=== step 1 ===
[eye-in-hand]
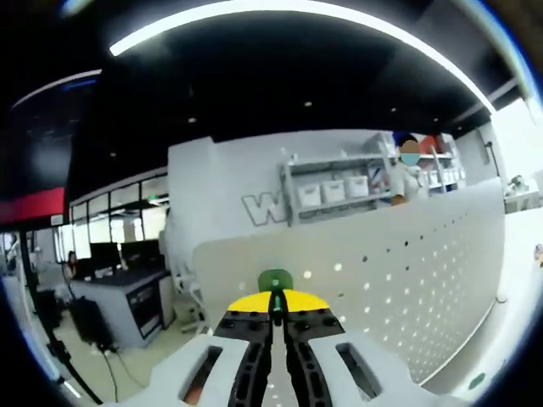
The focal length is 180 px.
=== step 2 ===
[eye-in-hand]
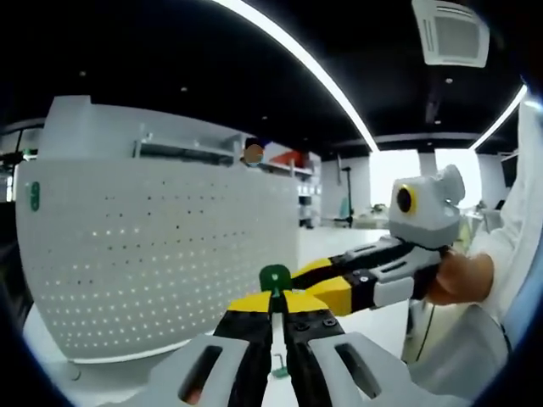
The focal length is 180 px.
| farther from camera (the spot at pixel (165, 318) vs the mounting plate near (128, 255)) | the spot at pixel (165, 318) |
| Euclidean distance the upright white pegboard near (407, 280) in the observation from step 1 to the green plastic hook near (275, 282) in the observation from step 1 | 0.14 metres |
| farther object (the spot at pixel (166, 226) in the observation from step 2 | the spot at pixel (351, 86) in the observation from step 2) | the spot at pixel (351, 86) in the observation from step 2 |
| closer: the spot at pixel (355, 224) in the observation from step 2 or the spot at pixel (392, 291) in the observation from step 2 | the spot at pixel (392, 291) in the observation from step 2 |
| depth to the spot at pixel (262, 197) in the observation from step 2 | 0.44 metres |
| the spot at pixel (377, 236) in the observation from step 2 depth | 1.36 metres |
